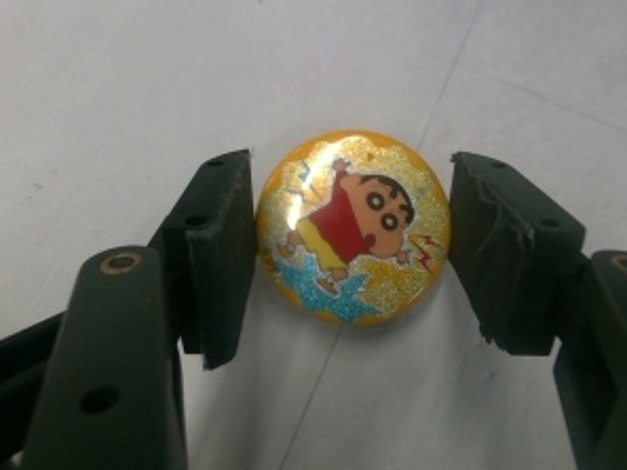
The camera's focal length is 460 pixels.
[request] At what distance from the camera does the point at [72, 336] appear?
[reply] Roughly 2.4 inches.
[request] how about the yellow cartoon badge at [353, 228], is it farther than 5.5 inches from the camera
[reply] No
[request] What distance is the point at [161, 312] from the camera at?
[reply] Depth: 2.5 inches.
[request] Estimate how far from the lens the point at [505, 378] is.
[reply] 4.3 inches.
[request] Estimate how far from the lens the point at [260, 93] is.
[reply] I'd estimate 5.0 inches.
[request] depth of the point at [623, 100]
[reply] That's 5.1 inches.
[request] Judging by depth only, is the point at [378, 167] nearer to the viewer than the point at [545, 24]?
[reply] Yes
